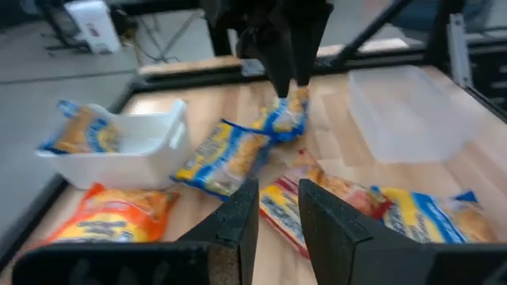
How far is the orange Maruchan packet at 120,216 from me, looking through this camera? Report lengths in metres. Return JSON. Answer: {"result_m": 0.312}
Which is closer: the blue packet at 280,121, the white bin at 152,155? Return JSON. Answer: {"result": "white bin"}
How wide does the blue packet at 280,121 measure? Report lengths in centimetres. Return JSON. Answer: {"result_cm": 8.9}
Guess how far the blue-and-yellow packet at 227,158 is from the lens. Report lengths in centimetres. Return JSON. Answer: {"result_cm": 38.1}
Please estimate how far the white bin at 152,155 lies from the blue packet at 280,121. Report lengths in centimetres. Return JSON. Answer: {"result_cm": 20.6}
